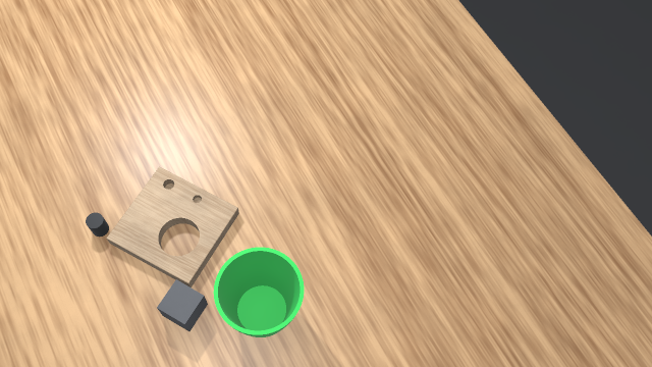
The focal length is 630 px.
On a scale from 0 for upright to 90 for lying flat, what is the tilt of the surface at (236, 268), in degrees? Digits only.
9
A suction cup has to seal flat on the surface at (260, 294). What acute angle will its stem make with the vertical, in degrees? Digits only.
0
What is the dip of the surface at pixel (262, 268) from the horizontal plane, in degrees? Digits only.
80
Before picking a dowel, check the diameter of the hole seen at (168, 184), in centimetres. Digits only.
1.2
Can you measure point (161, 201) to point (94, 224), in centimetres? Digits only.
7.3
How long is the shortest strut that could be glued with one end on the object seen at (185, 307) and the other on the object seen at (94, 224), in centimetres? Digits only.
10.5
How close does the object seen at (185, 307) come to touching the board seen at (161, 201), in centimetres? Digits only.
0.5
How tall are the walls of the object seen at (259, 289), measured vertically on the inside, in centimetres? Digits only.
7.3
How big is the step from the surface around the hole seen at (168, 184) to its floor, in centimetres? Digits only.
1.1
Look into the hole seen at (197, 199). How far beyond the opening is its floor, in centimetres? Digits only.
0.7
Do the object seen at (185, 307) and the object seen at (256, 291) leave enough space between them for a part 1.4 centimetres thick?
Yes.
